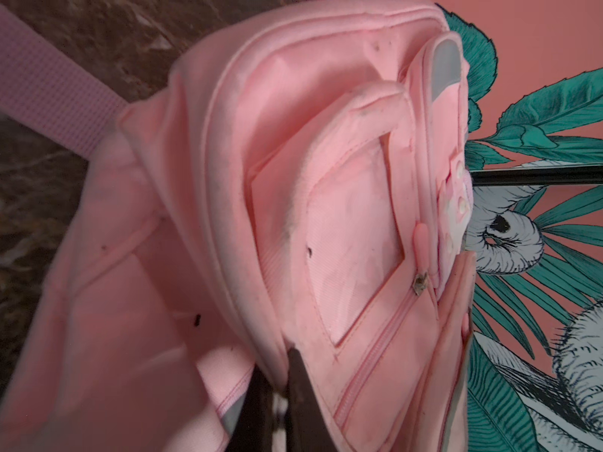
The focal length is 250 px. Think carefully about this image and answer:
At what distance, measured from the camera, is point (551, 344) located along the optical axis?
60.2 centimetres

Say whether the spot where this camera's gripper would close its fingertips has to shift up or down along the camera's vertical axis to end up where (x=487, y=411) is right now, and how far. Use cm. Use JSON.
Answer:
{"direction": "down", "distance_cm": 34.9}

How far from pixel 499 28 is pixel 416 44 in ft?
0.933

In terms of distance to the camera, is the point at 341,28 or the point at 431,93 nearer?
the point at 341,28

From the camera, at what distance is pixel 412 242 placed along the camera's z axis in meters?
0.174

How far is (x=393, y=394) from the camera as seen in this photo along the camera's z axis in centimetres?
14.3

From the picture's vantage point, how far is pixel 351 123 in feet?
0.300

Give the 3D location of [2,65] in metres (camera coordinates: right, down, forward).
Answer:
(-0.089, -0.045, 0.065)

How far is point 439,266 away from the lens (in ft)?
0.663

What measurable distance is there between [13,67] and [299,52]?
8.8 centimetres

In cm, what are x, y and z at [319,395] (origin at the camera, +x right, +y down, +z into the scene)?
(0.6, 6.4, 10.6)

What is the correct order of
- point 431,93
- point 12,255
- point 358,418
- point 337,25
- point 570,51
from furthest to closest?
point 570,51
point 431,93
point 358,418
point 337,25
point 12,255

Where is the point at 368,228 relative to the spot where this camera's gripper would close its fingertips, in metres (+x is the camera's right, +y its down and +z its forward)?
(0.045, -0.047, 0.046)

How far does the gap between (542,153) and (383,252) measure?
2.191ft

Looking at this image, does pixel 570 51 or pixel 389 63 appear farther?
pixel 570 51

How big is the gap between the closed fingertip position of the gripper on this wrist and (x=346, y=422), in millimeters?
52

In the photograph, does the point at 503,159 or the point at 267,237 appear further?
the point at 503,159

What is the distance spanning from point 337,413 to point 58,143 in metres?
0.147

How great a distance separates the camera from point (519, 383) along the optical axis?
61.8 centimetres

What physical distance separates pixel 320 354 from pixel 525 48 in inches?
18.59

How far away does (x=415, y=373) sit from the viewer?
159 mm

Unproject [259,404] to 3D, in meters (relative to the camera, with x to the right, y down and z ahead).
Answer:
(-0.012, 0.045, 0.068)

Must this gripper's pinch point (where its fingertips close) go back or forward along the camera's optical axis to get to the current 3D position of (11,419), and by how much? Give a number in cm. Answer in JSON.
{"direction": "back", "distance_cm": 2.4}

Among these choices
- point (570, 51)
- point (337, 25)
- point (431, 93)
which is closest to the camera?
point (337, 25)

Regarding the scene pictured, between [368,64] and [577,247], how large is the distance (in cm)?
75.4

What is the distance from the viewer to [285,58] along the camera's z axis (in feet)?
0.260

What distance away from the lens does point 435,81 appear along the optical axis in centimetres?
16.7
